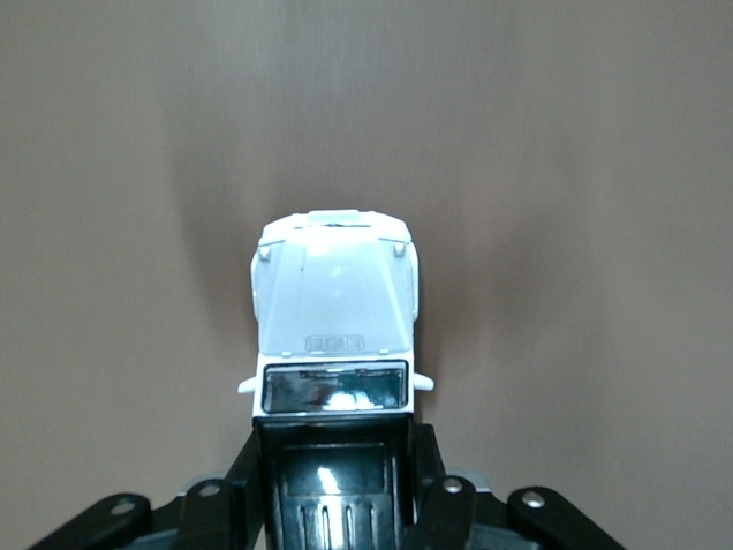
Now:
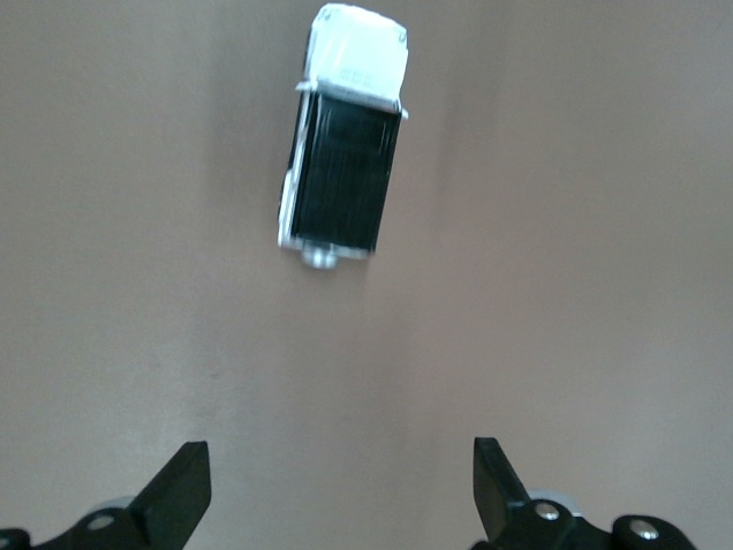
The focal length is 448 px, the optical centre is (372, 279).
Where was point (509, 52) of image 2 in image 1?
[679, 227]
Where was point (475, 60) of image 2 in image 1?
[618, 255]
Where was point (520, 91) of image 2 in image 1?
[704, 281]
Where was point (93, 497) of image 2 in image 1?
out of view
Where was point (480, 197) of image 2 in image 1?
[648, 446]
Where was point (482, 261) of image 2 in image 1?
[662, 529]
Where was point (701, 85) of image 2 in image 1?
out of view
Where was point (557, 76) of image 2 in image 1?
out of view
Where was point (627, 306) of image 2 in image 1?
out of view
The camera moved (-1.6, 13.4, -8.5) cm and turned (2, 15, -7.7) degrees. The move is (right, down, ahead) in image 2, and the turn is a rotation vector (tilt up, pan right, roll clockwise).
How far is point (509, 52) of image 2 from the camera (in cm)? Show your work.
Match in image 1: (679, 227)
Lens distortion: small
Corrected for the turn = (679, 227) rotated by (-2, -15, 7.7) degrees = (532, 277)
Disparity in y = 277 − 52 = 225 px
Pixels from centre = 277 − 279 = -2 px
Depth = (focal length × move down − pixels from centre × move ahead) ÷ disparity = (448 × 13.4 − (-2) × (-8.5)) ÷ 225 = (6003.2 − 17) ÷ 225 = 5986.2 ÷ 225 = 26.6 cm
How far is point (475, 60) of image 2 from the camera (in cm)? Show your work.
Match in image 1: (618, 255)
Lens distortion: small
Corrected for the turn = (618, 255) rotated by (-2, -15, 7.7) degrees = (482, 295)
Disparity in y = 295 − 60 = 235 px
Pixels from centre = 295 − 279 = 16 px
Depth = (focal length × move down − pixels from centre × move ahead) ÷ disparity = (448 × 13.4 − 16 × (-8.5)) ÷ 235 = (6003.2 − (-136)) ÷ 235 = 6139.2 ÷ 235 = 26.1 cm
